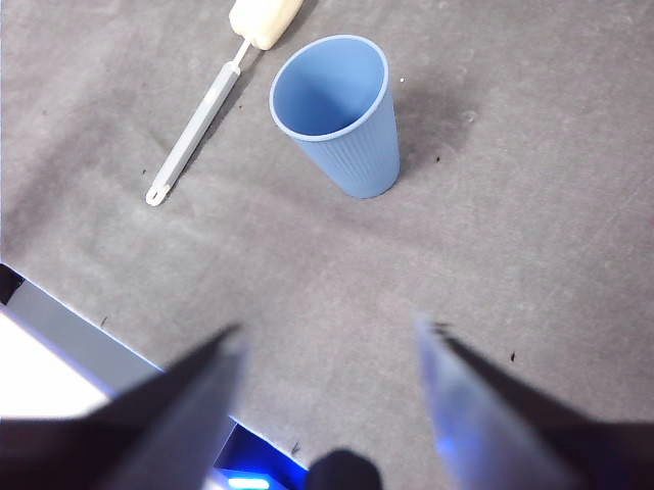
Tell me the along-axis distance from the gripper's tips to the cup located at (330,92). I need it in millimetres. Answer: 262
To have my jaws aim straight at the cup located at (330,92), which way in my camera view: up or down? Answer: up
How far left/right must the TCP travel to sit in line with the cup located at (330,92) in millimetres? Answer: left by 3
